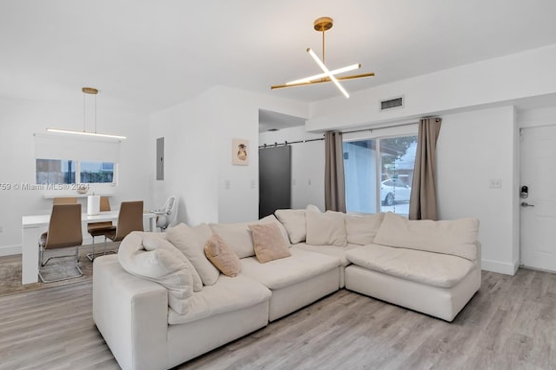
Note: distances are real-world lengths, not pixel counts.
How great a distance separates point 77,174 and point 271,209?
390cm

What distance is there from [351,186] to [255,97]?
2391mm

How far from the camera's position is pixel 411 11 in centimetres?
257

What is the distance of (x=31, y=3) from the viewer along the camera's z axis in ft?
7.76

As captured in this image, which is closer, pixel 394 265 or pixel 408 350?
pixel 408 350

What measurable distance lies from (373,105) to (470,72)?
4.33ft

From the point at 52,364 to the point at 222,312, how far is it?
117 cm

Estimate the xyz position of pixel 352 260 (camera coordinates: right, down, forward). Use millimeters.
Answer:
(819, 832, 3313)

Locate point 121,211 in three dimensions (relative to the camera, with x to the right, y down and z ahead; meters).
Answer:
(-2.21, 0.37, 4.17)

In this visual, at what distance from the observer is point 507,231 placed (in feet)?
12.8

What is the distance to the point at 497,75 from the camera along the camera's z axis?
142 inches

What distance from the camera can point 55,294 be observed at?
3.19 meters

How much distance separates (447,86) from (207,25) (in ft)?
10.3

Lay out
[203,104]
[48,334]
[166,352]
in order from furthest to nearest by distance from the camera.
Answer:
[203,104] > [48,334] > [166,352]

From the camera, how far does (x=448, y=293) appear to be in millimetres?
2608

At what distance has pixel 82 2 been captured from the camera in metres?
2.36

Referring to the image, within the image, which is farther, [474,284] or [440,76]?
[440,76]

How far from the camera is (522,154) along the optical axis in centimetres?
418

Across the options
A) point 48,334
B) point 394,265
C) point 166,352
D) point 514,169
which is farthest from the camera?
point 514,169

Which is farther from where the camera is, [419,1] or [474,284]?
[474,284]

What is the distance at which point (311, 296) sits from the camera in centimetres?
292

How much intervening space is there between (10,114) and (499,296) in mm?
7392

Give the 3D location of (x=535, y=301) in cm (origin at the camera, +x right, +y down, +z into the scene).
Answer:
(261, 118, 307)
